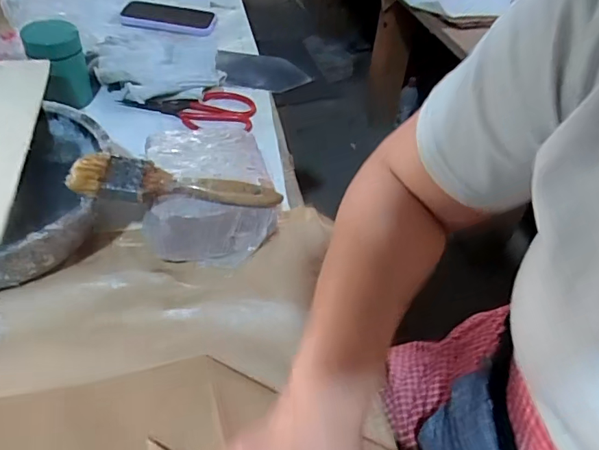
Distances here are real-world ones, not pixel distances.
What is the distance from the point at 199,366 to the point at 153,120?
360 millimetres

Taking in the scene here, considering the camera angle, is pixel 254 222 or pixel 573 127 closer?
pixel 573 127

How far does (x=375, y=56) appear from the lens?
1.611 meters

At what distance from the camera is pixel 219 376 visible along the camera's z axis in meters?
0.370

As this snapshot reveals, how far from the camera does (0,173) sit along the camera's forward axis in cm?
41.2

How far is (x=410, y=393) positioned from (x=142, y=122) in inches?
17.67

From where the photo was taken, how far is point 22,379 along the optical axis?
372mm

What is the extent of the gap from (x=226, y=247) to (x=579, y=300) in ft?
0.982

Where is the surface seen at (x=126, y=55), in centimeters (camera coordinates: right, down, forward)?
(-24.2, -23.6, 67.5)

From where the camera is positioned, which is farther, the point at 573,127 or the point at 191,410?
the point at 191,410

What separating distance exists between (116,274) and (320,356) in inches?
8.74

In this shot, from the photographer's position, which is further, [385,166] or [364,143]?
[364,143]

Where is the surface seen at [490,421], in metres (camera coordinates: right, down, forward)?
(0.136, 0.140, 0.345)

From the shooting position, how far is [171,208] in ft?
1.396

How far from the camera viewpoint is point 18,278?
40.0 cm

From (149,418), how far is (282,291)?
148 mm

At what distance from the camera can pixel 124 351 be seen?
39.6cm

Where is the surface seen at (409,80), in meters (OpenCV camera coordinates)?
(0.380, -0.499, 1.670)

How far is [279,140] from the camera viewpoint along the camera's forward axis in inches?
24.39

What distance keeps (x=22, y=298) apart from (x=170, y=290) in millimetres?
122

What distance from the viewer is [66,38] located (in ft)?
1.857

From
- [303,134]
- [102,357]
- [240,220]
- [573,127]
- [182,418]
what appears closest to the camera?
[573,127]

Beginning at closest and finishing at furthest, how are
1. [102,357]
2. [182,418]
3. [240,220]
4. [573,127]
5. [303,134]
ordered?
[573,127], [182,418], [102,357], [240,220], [303,134]
